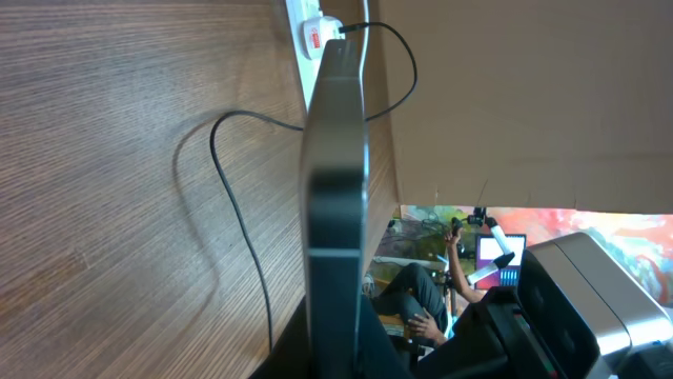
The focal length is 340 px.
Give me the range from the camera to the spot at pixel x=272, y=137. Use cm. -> 42.4
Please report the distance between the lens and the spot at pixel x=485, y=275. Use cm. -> 216.9
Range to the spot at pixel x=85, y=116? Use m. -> 0.228
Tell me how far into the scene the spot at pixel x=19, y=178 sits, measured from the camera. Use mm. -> 197
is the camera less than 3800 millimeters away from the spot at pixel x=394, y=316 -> Yes.
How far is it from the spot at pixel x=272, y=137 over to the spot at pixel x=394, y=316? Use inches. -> 56.3
